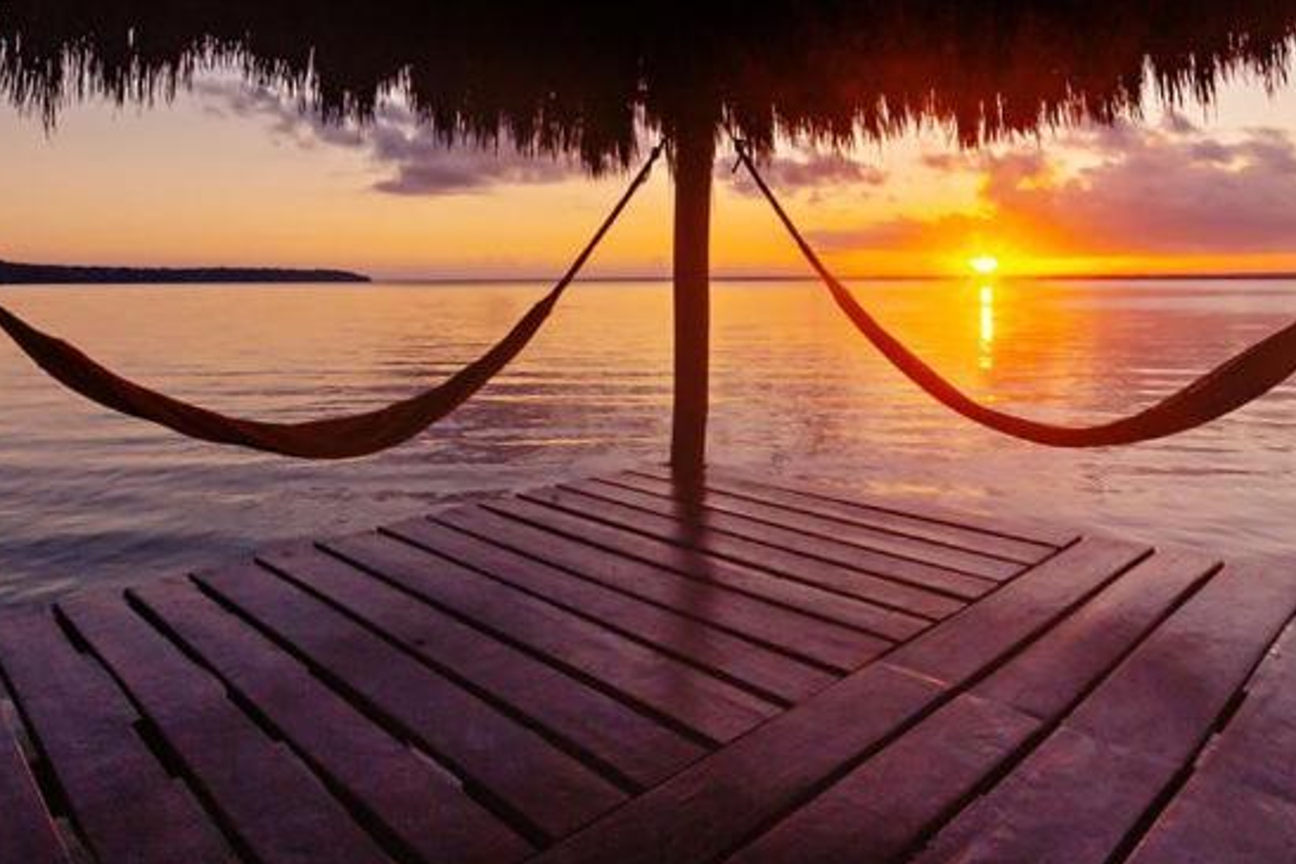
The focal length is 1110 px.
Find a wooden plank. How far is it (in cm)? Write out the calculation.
Location: (567, 642)
Edge pixels: (344, 540), (756, 723)
Size in pixels = √((756 - 344)² + (723 - 540)²) = 451 px
Actual size ≈ 124.4 cm
Depth = focal length · actual size / size in pixels = 1110 · 124.4 / 451 = 306.2 cm
